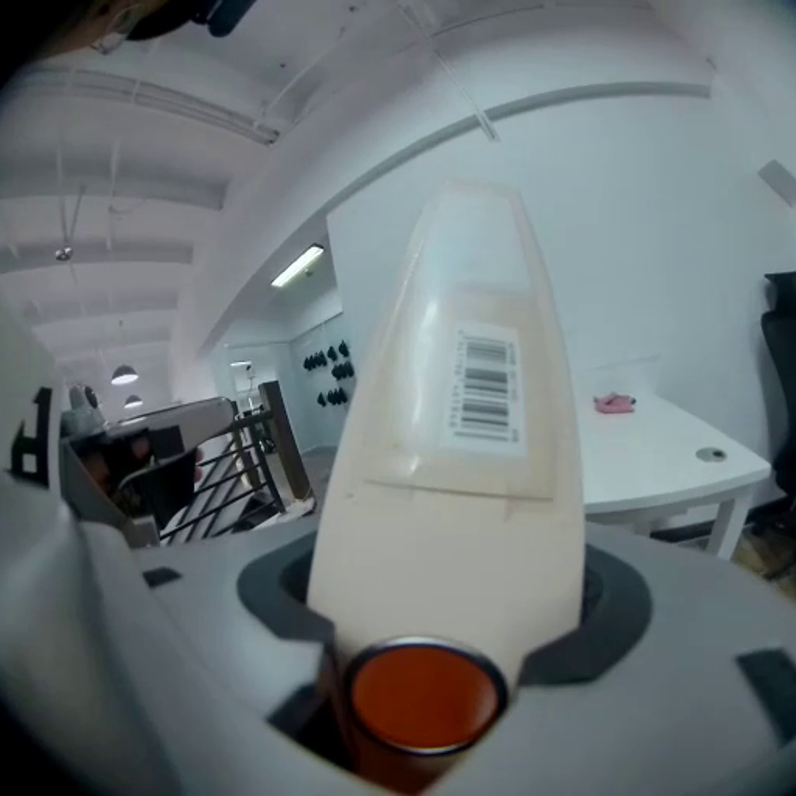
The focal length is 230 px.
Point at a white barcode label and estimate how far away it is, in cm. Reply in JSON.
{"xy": [485, 411], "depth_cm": 7.7}
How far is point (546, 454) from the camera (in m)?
0.071
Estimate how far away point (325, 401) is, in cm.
435.8
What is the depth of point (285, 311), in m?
4.383
